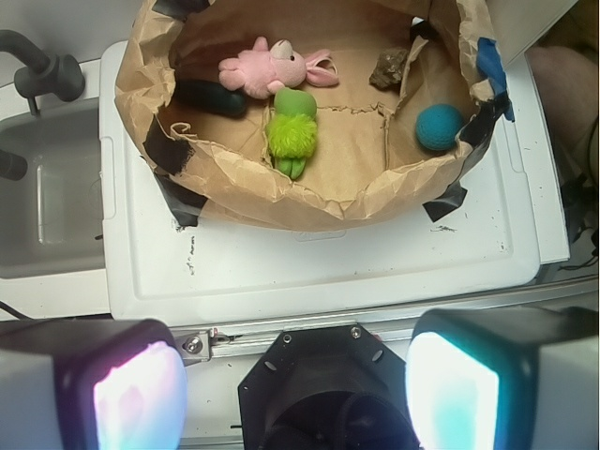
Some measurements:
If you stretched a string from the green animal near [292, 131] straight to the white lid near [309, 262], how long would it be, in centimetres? 12.0
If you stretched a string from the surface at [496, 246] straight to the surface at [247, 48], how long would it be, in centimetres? 31.5
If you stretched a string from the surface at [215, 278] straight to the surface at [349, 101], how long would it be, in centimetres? 21.5
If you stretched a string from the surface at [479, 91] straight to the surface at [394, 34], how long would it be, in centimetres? 16.7
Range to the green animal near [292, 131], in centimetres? 26.1
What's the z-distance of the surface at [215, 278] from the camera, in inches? 11.6
